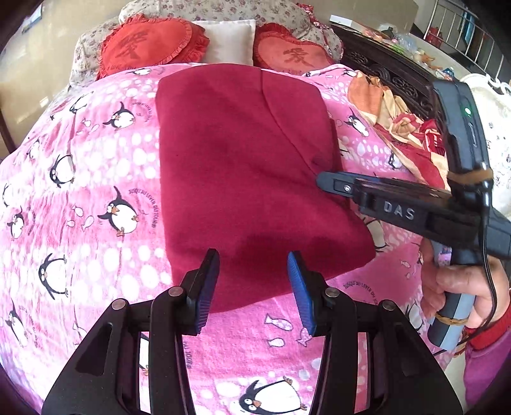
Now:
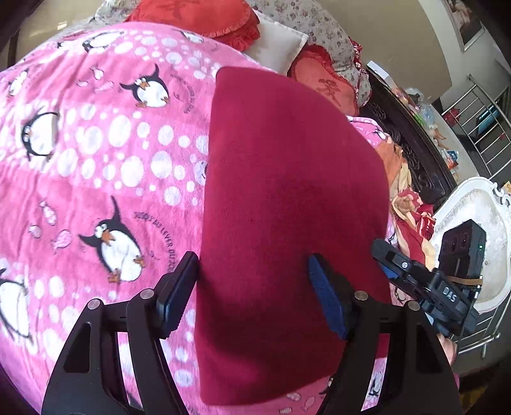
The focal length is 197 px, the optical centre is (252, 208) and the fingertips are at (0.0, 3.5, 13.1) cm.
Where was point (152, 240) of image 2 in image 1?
[142, 203]
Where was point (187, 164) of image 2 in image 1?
[154, 150]
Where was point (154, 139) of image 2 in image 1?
[130, 144]
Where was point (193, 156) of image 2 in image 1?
[156, 144]
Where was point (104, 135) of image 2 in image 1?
[101, 154]
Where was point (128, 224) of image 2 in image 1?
[126, 198]
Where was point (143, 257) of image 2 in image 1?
[138, 215]
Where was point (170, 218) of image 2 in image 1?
[151, 186]
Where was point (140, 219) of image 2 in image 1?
[132, 193]
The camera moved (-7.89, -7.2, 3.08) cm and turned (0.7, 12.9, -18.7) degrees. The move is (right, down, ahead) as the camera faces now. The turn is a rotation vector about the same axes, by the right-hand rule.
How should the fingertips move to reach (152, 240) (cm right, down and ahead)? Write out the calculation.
Match in image 1: (142, 203)
Lens distortion: too large to triangulate
Depth by eye: about 13.0 cm
Right of the camera: about -7.3 cm
Down from the camera: about 2.4 cm
Offset = (right, down, depth) - fingertips = (-7.3, 2.4, 13.0) - (0.0, 3.5, 13.1) = (-7.3, -1.1, -0.1) cm
Between the fingers? no
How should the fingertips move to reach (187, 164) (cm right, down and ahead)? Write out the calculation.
Match in image 1: (154, 150)
Lens distortion: too large to triangulate
Depth by eye: about 14.7 cm
Right of the camera: about -5.1 cm
Down from the camera: about -3.5 cm
Offset = (right, down, depth) - fingertips = (-5.1, -3.5, 14.7) - (0.0, 3.5, 13.1) = (-5.1, -7.0, 1.6) cm
Between the fingers? no
